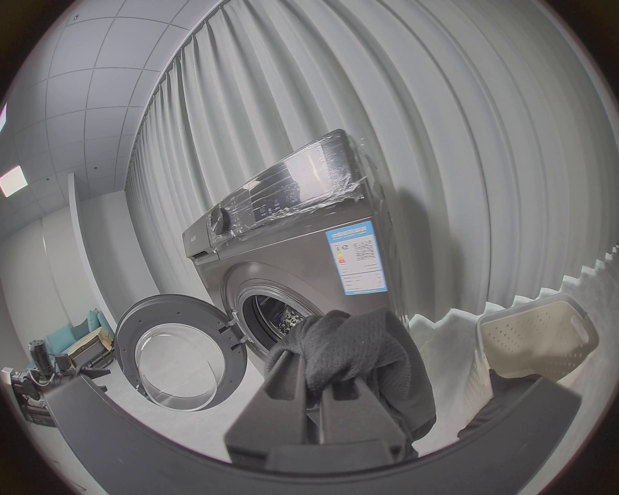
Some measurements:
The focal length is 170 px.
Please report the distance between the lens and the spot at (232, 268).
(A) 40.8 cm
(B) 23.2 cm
A
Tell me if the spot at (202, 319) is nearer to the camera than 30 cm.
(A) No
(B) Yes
A
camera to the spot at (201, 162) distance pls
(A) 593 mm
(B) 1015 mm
B
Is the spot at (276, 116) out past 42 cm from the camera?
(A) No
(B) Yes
B
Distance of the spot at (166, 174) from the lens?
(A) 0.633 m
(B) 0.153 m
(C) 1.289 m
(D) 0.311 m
C
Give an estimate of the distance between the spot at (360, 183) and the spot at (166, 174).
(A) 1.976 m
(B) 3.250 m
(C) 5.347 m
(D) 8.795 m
A
